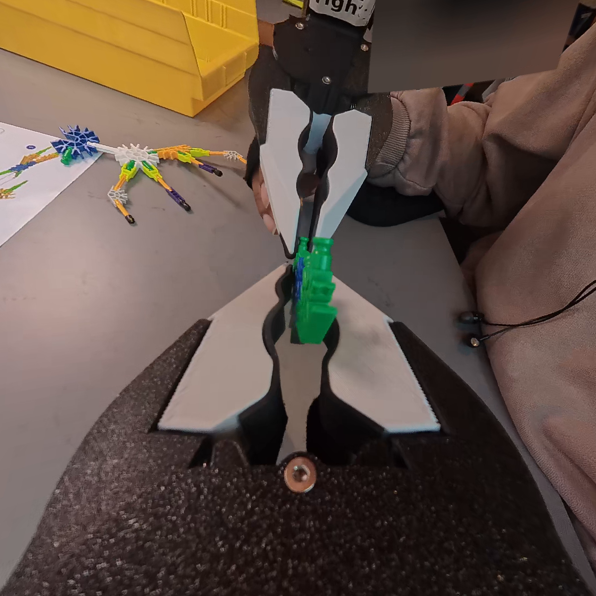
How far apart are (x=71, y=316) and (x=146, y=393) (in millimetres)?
159

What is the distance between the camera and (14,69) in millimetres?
336

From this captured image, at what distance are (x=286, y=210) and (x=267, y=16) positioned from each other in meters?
0.581

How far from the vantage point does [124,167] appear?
0.871 feet

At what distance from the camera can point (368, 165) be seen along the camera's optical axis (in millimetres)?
167

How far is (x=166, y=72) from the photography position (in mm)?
323

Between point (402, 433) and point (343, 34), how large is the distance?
0.773ft

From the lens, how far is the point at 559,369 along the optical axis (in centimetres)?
19.0

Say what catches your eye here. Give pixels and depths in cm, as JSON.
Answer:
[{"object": "printed sheet", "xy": [8, 187], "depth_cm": 23.6}, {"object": "grey table", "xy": [80, 306], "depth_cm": 19.1}, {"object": "yellow bin", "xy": [116, 28], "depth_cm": 29.9}, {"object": "rod-and-connector model", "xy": [138, 155], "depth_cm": 28.3}]

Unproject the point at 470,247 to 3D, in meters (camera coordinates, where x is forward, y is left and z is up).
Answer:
(0.347, -0.218, 0.064)

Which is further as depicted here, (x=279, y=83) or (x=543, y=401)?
(x=543, y=401)

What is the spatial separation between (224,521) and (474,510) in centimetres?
4.3

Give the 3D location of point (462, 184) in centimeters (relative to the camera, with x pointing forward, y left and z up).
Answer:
(32.8, -19.7, 13.6)

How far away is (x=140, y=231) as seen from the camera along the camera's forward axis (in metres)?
0.239

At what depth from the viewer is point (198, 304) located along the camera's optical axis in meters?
0.212

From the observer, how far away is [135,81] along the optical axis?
1.118 ft

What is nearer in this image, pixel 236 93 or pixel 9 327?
pixel 9 327

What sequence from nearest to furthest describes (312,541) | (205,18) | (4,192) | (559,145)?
(312,541) < (4,192) < (559,145) < (205,18)
